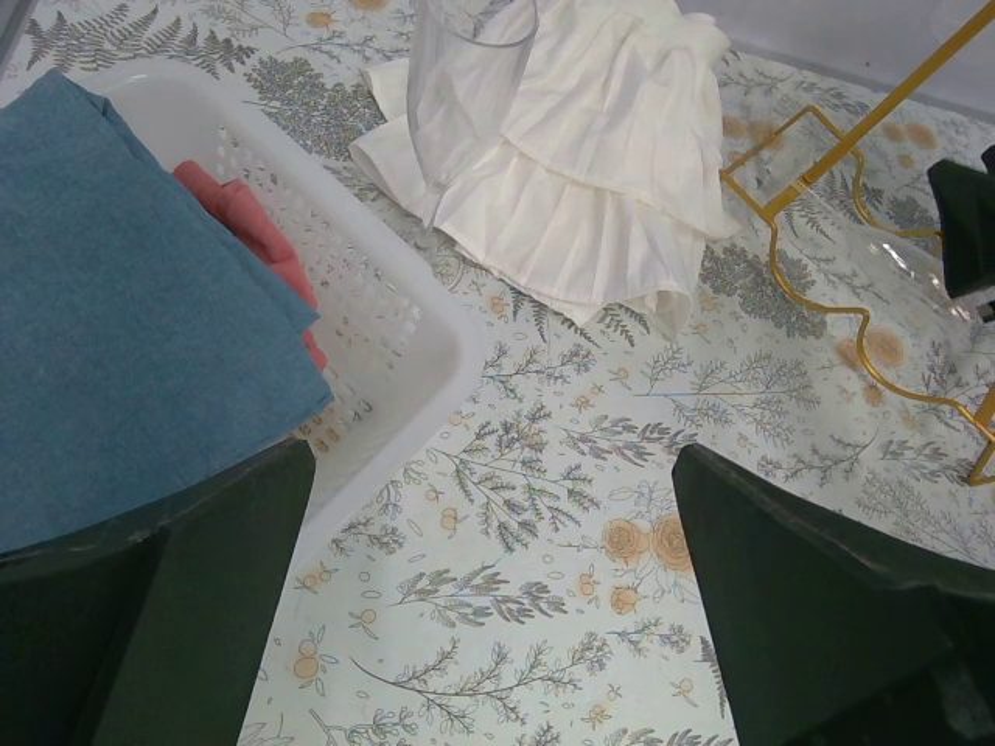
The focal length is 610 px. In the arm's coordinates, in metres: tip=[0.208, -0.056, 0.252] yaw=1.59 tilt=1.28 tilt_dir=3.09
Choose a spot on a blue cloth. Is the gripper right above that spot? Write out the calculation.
Blue cloth: at (157, 364)
Spot straight below the gripper: (391, 561)
Gap right in the image ≈ -0.127 m
Gap up in the image ≈ 0.078 m
Image right, in the arm's axes = (cos(yaw), sin(yaw)) = (cos(1.59), sin(1.59)) = (-0.019, 1.000)
Image up, in the arm's axes = (-sin(yaw), cos(yaw)) = (-1.000, -0.019)
Move = gap right · image right + gap up · image up = -0.127 · (-0.019, 1.000) + 0.078 · (-1.000, -0.019) = (-0.076, -0.128) m
New position = tip + move = (0.208, -0.056) + (-0.076, -0.128) = (0.132, -0.184) m
Distance to move = √((-0.076)² + (-0.128)²) = 0.149 m
Lined up (within 0.02 m)? 0.149 ≥ 0.02, so no
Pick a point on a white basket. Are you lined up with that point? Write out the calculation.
White basket: at (406, 353)
Spot straight below the gripper: (391, 561)
Gap right in the image ≈ -0.005 m (as if seen from straight overhead; perspective puts the point's pixel right of the landing spot)
Gap up in the image ≈ 0.109 m
Image right, in the arm's axes = (cos(yaw), sin(yaw)) = (cos(1.59), sin(1.59)) = (-0.019, 1.000)
Image up, in the arm's axes = (-sin(yaw), cos(yaw)) = (-1.000, -0.019)
Move = gap right · image right + gap up · image up = -0.005 · (-0.019, 1.000) + 0.109 · (-1.000, -0.019) = (-0.109, -0.007) m
New position = tip + move = (0.208, -0.056) + (-0.109, -0.007) = (0.099, -0.063) m
Distance to move = √((-0.109)² + (-0.007)²) = 0.109 m
Lined up (within 0.02 m)? 0.109 ≥ 0.02, so no
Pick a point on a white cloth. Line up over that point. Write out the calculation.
White cloth: at (593, 209)
Spot straight below the gripper: (391, 561)
Gap right in the image ≈ 0.130 m
Gap up in the image ≈ 0.259 m
Image right, in the arm's axes = (cos(yaw), sin(yaw)) = (cos(1.59), sin(1.59)) = (-0.019, 1.000)
Image up, in the arm's axes = (-sin(yaw), cos(yaw)) = (-1.000, -0.019)
Move = gap right · image right + gap up · image up = 0.130 · (-0.019, 1.000) + 0.259 · (-1.000, -0.019) = (-0.261, 0.125) m
New position = tip + move = (0.208, -0.056) + (-0.261, 0.125) = (-0.053, 0.069) m
Distance to move = √((-0.261)² + 0.125²) = 0.289 m
Lined up to begin with (within 0.02 m)? 0.289 ≥ 0.02, so no
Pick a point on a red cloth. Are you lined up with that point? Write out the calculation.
Red cloth: at (233, 205)
Spot straight below the gripper: (391, 561)
Gap right in the image ≈ -0.110 m
Gap up in the image ≈ 0.185 m
Image right, in the arm's axes = (cos(yaw), sin(yaw)) = (cos(1.59), sin(1.59)) = (-0.019, 1.000)
Image up, in the arm's axes = (-sin(yaw), cos(yaw)) = (-1.000, -0.019)
Move = gap right · image right + gap up · image up = -0.110 · (-0.019, 1.000) + 0.185 · (-1.000, -0.019) = (-0.183, -0.114) m
New position = tip + move = (0.208, -0.056) + (-0.183, -0.114) = (0.025, -0.170) m
Distance to move = √((-0.183)² + (-0.114)²) = 0.216 m
Lined up (within 0.02 m)? 0.216 ≥ 0.02, so no
